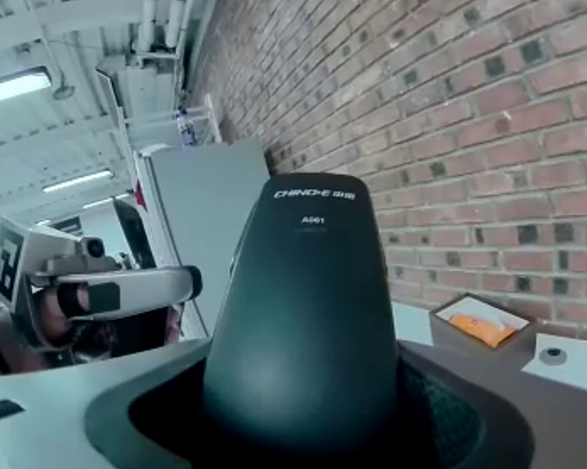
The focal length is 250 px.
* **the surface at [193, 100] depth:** 2291 mm
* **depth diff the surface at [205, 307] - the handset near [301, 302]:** 942 mm
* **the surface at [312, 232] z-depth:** 104 mm
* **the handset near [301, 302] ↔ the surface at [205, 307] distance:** 1051 mm
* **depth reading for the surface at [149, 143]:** 1622 mm
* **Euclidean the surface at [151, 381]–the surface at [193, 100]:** 2790 mm
